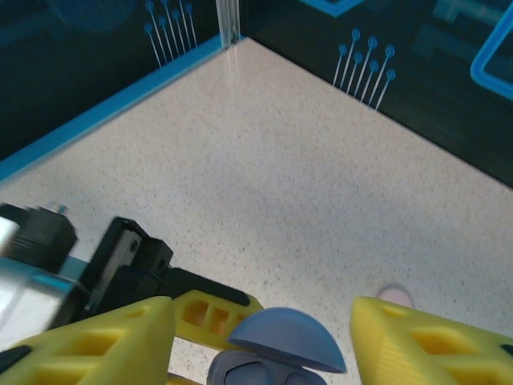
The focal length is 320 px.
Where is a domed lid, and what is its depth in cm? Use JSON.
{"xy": [284, 334], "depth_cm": 11.2}
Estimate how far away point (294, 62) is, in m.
0.740
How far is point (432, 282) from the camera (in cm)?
46.7
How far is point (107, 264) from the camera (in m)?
0.139
